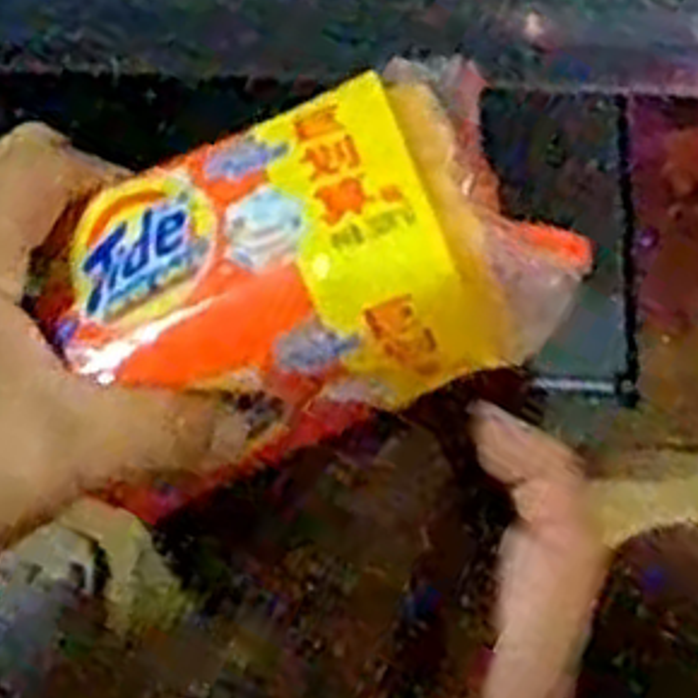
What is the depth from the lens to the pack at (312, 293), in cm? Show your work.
Opposite edges: (64, 363), (491, 174)
Physical span across the view: about 11.7 cm
Span in pixels = sqrt((491 - 64)^2 + (363 - 174)^2) = 467 px
Focal length: about 1610 px
Distance = focal length * physical span / span in pixels = 1610 * 11.7 / 467 = 40.3 cm
